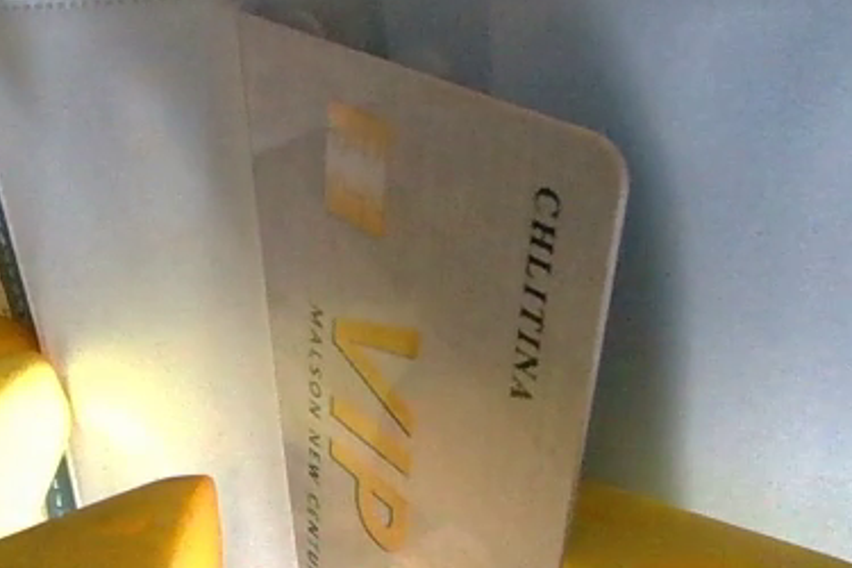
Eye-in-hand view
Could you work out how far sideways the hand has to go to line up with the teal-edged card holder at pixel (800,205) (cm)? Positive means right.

3.8

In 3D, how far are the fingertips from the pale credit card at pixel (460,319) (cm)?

2.8

